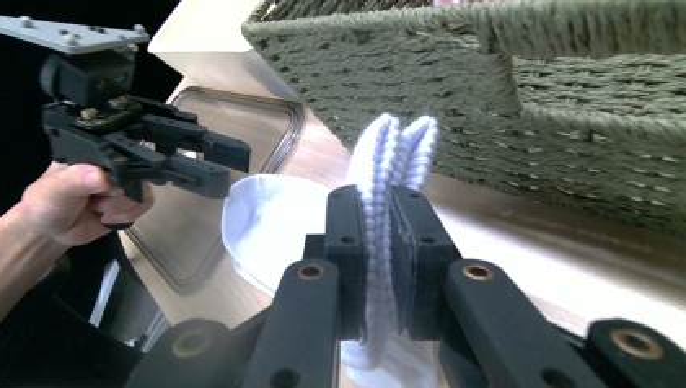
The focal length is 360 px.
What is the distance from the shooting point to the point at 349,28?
142 millimetres

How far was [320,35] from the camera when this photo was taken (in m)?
0.158

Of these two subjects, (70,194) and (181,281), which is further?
(181,281)

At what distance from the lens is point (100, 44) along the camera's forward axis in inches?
8.70

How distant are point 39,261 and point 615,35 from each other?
0.404m

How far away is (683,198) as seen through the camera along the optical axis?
0.124 m

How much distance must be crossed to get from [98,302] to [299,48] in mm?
1562

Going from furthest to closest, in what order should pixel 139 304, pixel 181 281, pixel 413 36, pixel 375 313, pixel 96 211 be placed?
pixel 139 304, pixel 181 281, pixel 96 211, pixel 413 36, pixel 375 313

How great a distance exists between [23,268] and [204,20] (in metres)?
0.376

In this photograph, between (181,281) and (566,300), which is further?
(181,281)

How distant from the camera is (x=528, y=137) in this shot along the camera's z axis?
14.2 centimetres

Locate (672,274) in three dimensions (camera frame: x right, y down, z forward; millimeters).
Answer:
(133, 33, 143)

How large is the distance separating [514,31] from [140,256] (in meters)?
0.395

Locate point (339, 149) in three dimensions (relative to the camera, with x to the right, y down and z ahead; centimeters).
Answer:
(-0.3, -3.6, 28.5)

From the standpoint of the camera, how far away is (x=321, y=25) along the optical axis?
0.495 ft

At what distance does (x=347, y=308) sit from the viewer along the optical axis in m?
0.080

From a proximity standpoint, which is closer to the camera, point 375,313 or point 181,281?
point 375,313

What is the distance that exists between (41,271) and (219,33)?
0.339 metres

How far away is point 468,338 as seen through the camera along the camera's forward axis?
61mm

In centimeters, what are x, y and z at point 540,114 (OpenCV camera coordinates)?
(7.1, -2.9, 12.8)

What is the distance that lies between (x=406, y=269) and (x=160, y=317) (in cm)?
152.1

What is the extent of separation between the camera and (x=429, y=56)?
131 mm

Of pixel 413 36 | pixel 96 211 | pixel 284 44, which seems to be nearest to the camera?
pixel 413 36
